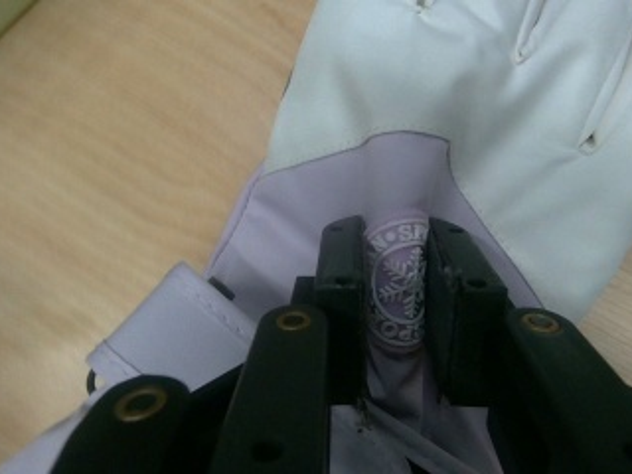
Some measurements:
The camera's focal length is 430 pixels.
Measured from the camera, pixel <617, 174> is 12.2 centimetres away.
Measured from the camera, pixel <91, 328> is 17.2 centimetres away.
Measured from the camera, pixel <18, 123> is 21.0 centimetres away.
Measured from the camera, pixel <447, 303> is 7.7 centimetres away.
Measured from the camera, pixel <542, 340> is 6.3 centimetres away.
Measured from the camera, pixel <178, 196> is 18.6 centimetres away.
